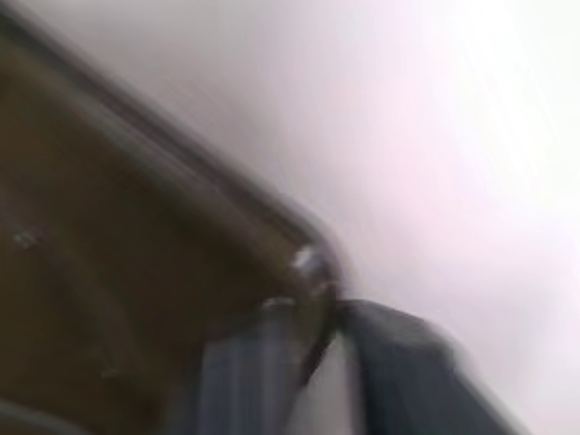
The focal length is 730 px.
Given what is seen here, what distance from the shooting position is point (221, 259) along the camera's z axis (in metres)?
0.094

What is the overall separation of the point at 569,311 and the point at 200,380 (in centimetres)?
7.1

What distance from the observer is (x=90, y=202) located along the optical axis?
9.5 cm

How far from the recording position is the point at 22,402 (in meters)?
0.082

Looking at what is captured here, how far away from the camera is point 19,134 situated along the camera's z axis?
98mm

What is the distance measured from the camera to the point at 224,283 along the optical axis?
0.093 meters

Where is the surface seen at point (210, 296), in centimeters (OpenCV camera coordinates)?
(-1.0, 1.0, 9.2)

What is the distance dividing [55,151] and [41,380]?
0.032 meters

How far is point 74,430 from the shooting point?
0.267ft

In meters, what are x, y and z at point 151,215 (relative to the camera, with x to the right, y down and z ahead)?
(-0.019, 0.000, 0.096)

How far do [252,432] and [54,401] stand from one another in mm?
33

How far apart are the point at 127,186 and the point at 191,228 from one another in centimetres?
1.1

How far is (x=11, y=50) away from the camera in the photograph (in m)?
0.102

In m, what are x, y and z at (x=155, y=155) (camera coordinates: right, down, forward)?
(-0.018, -0.008, 0.099)

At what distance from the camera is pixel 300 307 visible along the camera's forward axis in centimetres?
9.3

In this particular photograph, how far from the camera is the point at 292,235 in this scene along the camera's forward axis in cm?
9.6
